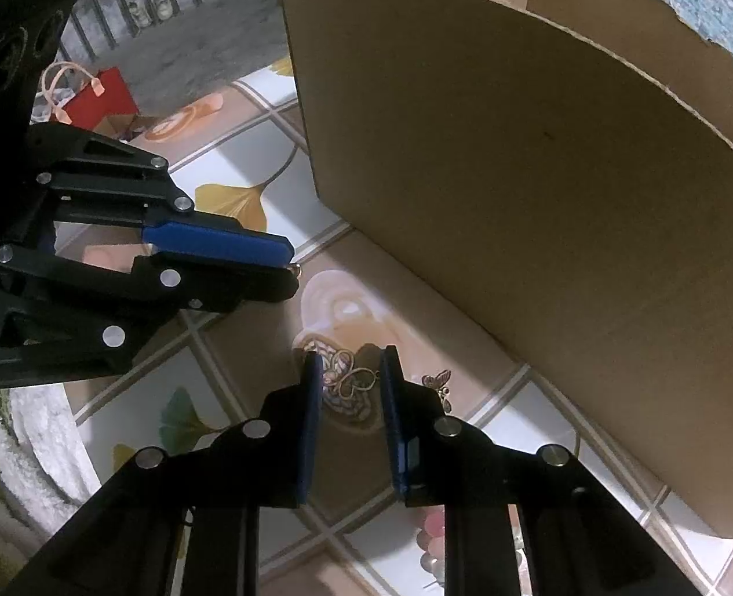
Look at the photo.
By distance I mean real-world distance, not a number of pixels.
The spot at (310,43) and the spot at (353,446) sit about 13 centimetres from each other.
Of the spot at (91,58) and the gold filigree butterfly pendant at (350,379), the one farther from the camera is the spot at (91,58).
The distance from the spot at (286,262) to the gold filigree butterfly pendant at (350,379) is 5 centimetres.
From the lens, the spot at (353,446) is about 12 centimetres away.
